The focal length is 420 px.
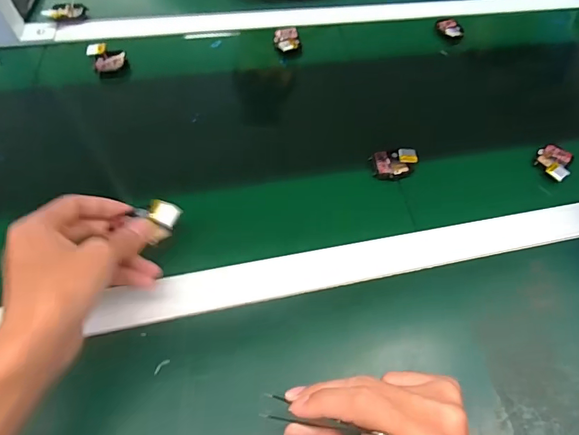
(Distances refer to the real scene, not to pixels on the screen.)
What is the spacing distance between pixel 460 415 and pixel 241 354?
18.3 centimetres

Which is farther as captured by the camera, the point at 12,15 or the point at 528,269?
the point at 12,15

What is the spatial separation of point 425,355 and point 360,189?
0.628 feet

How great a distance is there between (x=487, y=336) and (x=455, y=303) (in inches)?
1.55

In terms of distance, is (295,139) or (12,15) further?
(295,139)

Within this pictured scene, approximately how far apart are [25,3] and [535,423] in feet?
2.722

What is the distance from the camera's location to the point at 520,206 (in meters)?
0.442

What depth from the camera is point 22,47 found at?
25.33 inches

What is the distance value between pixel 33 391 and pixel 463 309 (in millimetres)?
320

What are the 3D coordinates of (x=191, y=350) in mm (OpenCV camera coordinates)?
(-74, 107, 365)

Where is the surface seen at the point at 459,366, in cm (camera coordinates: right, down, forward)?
(14.7, 12.8, 34.1)

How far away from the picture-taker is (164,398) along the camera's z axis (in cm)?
35.1

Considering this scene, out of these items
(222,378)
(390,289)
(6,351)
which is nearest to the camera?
(6,351)

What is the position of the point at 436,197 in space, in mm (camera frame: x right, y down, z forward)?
(168, -23, 451)

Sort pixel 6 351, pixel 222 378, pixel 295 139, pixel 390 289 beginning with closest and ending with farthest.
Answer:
pixel 6 351
pixel 222 378
pixel 390 289
pixel 295 139

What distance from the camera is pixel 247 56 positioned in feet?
2.142

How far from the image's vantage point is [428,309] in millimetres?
373

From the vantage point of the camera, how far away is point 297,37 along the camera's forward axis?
2.002 feet

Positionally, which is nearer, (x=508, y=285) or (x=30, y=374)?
(x=30, y=374)

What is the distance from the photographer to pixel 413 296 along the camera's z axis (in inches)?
15.02

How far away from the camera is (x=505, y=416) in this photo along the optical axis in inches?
12.34

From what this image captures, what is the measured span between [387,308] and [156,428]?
20.3 centimetres

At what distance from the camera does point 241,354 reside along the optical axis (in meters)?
0.354
